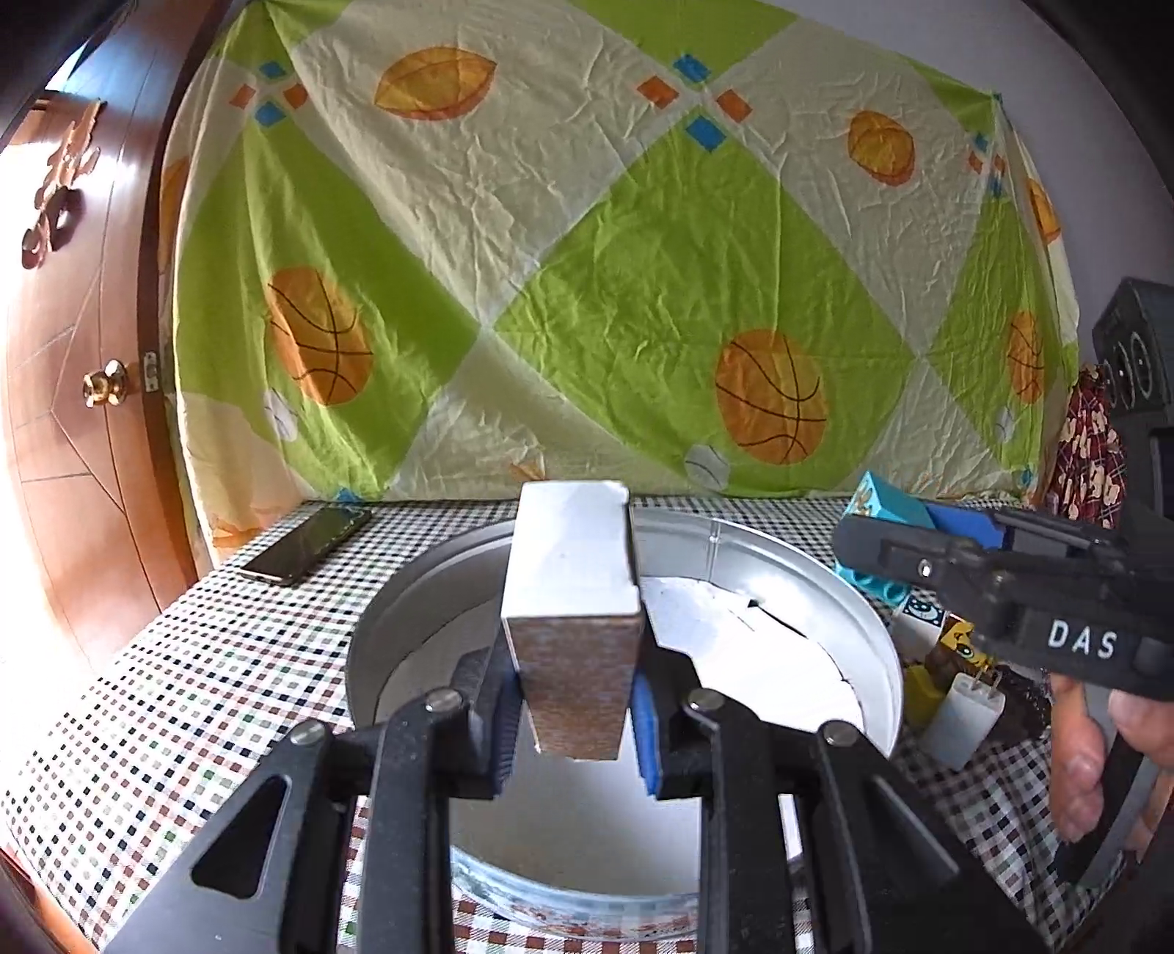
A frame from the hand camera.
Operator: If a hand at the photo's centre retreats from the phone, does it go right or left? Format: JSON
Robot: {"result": "right"}
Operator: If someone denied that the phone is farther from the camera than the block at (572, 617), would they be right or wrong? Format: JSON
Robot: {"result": "wrong"}
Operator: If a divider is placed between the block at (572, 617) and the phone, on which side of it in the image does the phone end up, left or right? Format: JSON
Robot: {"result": "left"}
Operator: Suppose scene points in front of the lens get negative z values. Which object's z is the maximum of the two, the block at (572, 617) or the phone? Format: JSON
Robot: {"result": "the block"}
